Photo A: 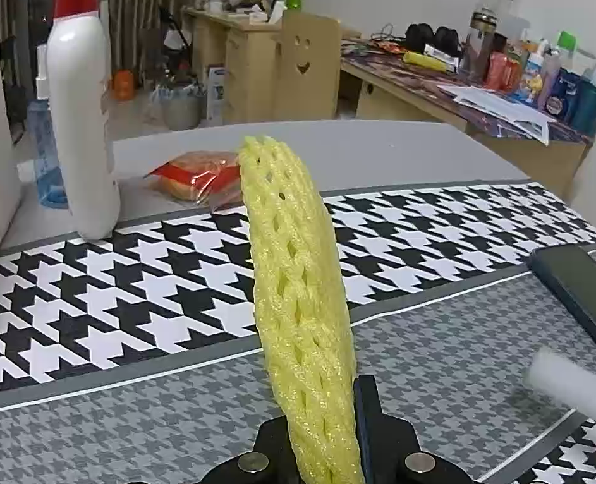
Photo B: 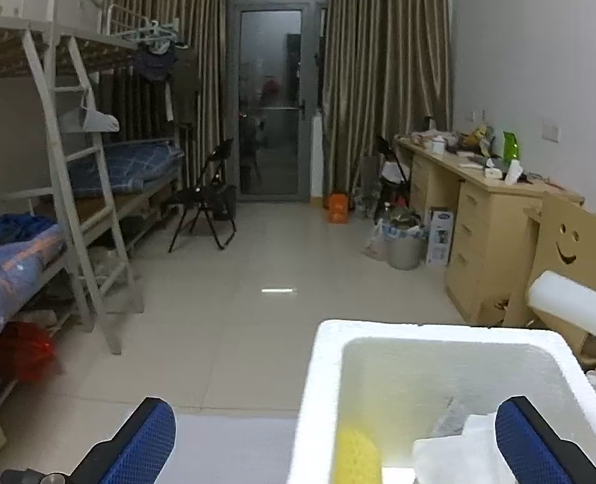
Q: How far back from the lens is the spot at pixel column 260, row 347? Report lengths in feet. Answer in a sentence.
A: The spot at pixel column 260, row 347 sits about 5.6 feet away.
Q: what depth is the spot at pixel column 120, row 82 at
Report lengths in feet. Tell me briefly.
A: Maybe 10.8 feet.
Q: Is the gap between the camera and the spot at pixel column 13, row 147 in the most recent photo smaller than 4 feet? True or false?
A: False
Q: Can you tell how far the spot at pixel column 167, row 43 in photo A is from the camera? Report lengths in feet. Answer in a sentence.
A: I'd estimate 8.4 feet.
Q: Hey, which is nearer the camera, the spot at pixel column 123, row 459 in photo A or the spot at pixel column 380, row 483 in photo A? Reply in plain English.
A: Going with the spot at pixel column 380, row 483 in photo A.
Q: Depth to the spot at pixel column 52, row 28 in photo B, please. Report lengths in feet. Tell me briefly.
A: About 4.1 feet from the camera.
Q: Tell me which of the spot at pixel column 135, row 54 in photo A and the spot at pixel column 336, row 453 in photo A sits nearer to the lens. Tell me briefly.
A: The spot at pixel column 336, row 453 in photo A.
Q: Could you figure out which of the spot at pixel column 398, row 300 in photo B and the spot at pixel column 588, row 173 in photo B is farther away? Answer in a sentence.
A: It's the spot at pixel column 398, row 300 in photo B.
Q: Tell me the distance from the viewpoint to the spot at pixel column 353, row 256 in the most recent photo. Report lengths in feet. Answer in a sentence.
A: I'd say 8.7 feet.
